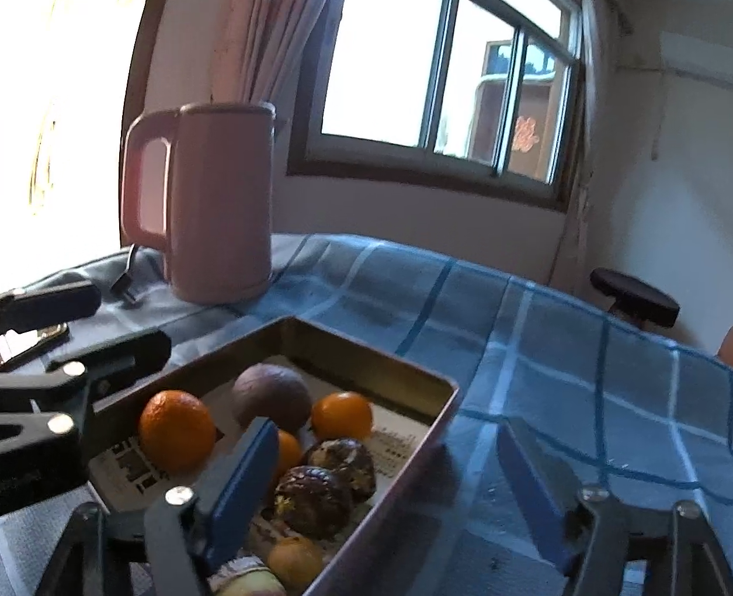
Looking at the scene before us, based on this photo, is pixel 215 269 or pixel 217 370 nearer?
pixel 217 370

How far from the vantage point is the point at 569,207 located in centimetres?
207.7

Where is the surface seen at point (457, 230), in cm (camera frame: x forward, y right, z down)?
(162.5, 42.4, -32.2)

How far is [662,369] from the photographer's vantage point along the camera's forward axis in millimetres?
294

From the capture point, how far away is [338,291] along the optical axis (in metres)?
0.422

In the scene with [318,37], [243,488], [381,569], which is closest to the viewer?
[243,488]

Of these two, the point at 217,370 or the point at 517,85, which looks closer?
the point at 217,370

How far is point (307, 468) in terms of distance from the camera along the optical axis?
158 millimetres

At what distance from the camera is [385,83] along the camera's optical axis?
4.083 ft

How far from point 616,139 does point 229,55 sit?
2450 mm

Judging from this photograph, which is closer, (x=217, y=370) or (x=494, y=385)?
(x=217, y=370)

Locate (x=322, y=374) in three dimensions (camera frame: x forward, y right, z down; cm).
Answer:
(27.9, -3.5, 6.0)

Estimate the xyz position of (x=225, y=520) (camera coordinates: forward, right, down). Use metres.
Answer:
(0.067, -0.034, 0.051)

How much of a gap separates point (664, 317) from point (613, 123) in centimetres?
144.2

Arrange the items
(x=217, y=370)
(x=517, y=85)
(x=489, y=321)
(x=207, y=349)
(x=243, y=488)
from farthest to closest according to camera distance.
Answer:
(x=517, y=85), (x=489, y=321), (x=207, y=349), (x=217, y=370), (x=243, y=488)

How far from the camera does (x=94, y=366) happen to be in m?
0.091

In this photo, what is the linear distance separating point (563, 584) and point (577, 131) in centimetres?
247.9

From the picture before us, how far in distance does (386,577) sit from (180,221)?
38.2cm

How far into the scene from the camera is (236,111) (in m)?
0.321

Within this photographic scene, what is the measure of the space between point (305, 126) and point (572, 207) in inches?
73.10

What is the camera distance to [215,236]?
36.5 cm

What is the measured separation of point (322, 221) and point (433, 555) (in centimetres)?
118.7

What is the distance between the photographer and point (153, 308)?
1.136 feet
